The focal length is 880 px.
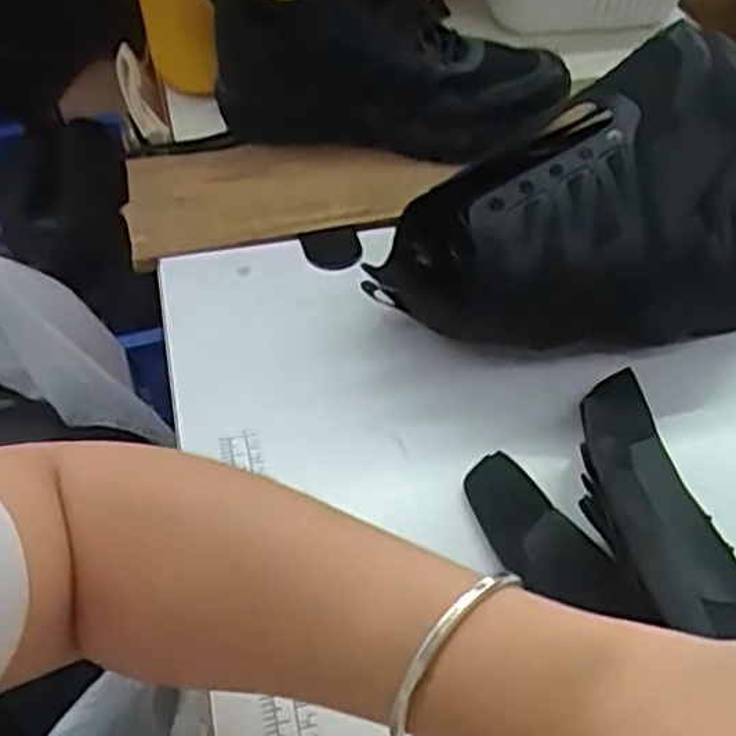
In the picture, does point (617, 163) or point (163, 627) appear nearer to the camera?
point (163, 627)

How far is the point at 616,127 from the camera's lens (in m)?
0.479

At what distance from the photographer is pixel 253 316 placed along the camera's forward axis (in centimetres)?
56.4

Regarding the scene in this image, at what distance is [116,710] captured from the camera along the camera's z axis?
503 mm

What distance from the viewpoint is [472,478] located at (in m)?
0.475

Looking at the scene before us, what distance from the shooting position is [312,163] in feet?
2.191

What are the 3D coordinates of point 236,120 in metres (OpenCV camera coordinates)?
(-0.102, -0.192, 0.690)

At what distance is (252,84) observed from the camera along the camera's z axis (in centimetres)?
63.8

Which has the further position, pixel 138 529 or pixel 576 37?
pixel 576 37

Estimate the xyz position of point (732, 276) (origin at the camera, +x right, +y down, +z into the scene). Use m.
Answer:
(0.212, -0.053, 0.502)

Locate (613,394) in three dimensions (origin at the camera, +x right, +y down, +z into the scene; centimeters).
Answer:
(14.0, 1.5, 49.3)

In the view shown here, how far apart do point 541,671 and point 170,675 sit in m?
0.140

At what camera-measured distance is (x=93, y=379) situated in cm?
60.5

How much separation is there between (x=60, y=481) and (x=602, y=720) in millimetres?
203

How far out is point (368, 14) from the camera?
2.131ft

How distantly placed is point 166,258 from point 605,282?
0.288 metres

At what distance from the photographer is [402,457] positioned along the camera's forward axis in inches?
19.46

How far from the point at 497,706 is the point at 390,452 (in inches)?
10.38

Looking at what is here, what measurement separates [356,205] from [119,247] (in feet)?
0.779

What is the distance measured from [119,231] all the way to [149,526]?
48.6 cm

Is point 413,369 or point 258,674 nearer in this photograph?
point 258,674

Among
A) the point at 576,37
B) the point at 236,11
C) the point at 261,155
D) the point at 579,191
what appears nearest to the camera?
the point at 579,191

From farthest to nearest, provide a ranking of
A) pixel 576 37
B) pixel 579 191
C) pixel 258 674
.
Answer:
pixel 576 37, pixel 579 191, pixel 258 674
